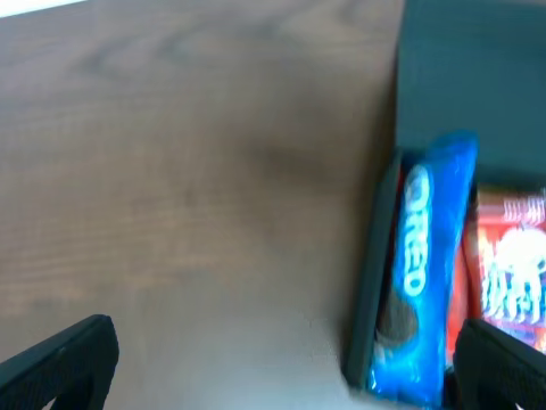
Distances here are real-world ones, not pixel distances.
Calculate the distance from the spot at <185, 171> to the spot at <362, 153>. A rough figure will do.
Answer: Around 175 mm, point to point.
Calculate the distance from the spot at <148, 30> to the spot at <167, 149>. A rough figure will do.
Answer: Around 154 mm, point to point.
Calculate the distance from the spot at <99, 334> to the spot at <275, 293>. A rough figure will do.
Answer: Around 247 mm, point to point.
